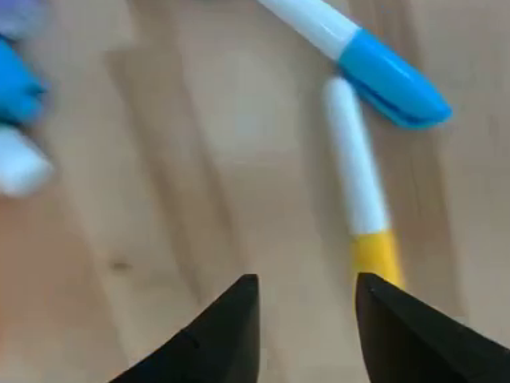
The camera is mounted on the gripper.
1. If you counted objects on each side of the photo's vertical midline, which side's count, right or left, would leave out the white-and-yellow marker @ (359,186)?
left
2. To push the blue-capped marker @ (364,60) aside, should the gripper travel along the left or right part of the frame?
right
